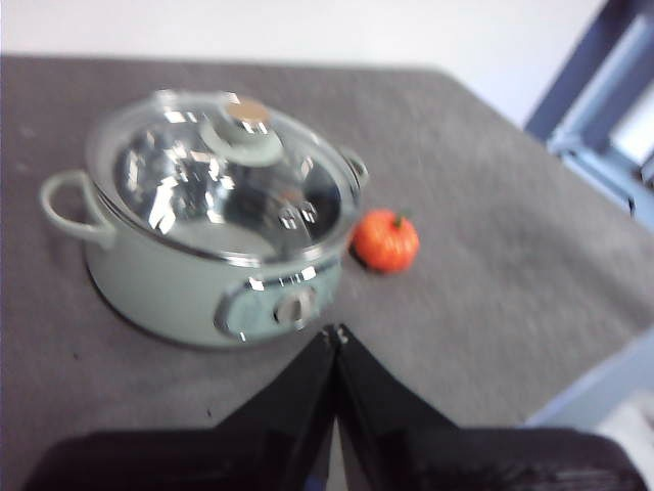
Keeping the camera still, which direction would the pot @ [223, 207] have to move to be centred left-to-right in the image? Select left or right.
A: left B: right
B
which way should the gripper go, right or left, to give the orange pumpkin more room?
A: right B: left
B
